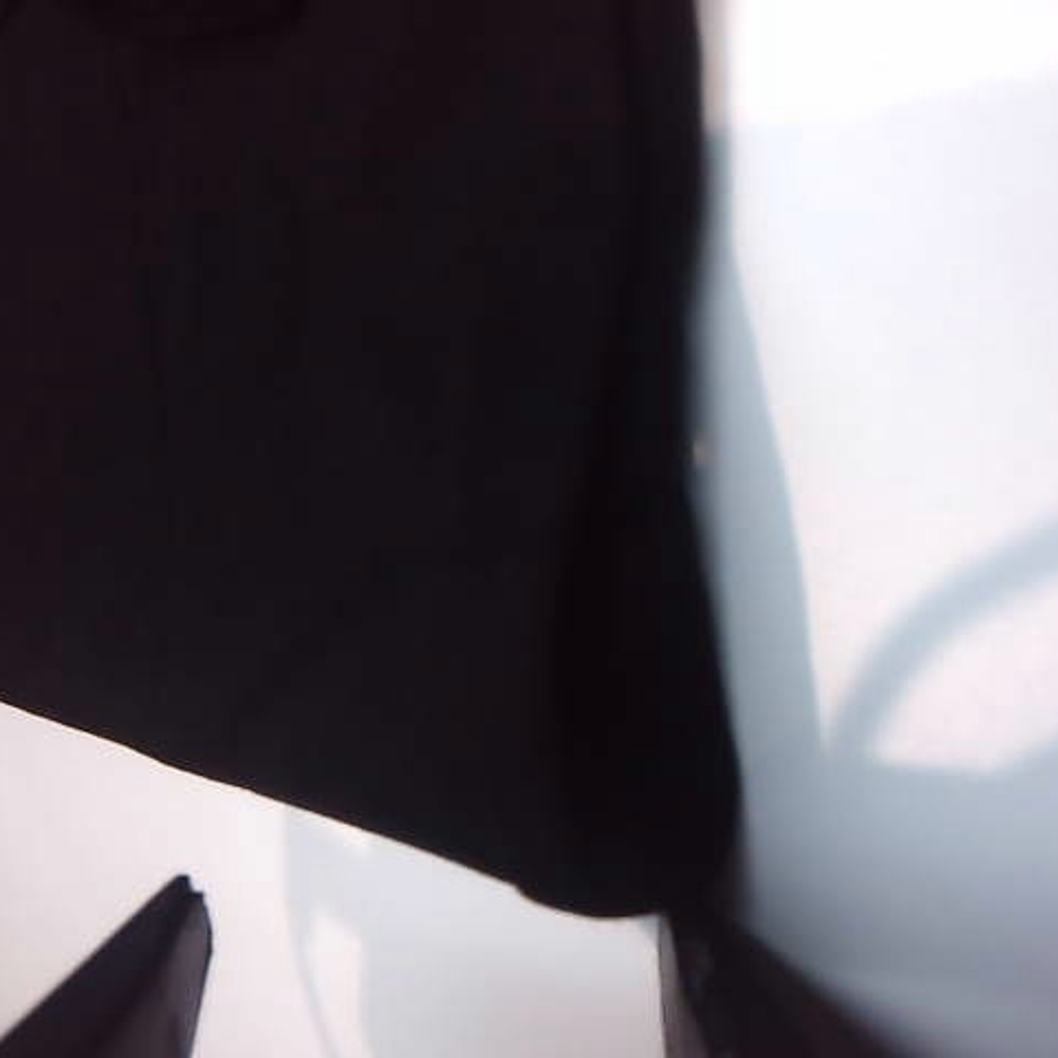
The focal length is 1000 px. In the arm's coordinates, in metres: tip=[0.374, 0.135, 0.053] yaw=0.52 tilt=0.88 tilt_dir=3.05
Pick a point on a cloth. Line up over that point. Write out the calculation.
Cloth: at (252, 441)
Where the gripper would land: (601, 848)
Offset right in the picture ≈ -0.068 m
Offset up in the picture ≈ 0.045 m
Picture right, in the arm's axes = (cos(yaw), sin(yaw)) = (cos(0.52), sin(0.52)) = (0.868, 0.497)
Picture up, in the arm's axes = (-sin(yaw), cos(yaw)) = (-0.497, 0.868)
Move = offset right × picture right + offset up × picture up = -0.068 × (0.868, 0.497) + 0.045 × (-0.497, 0.868) = (-0.081, 0.005) m
New position = tip + move = (0.374, 0.135) + (-0.081, 0.005) = (0.293, 0.140) m
Distance to move = √((-0.081)² + 0.005²) = 0.081 m
Lined up already (within 0.02 m)? 0.081 ≥ 0.02, so no
